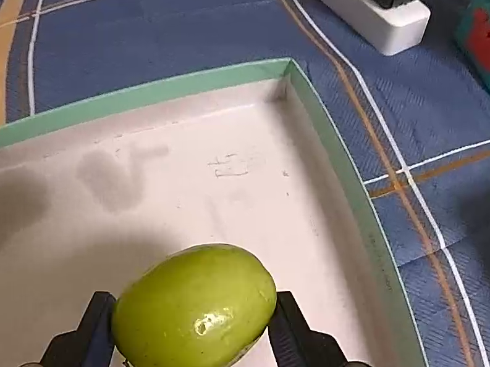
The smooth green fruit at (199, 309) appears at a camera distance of 9.8 centimetres.
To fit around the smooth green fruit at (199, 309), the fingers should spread 4.8 centimetres.
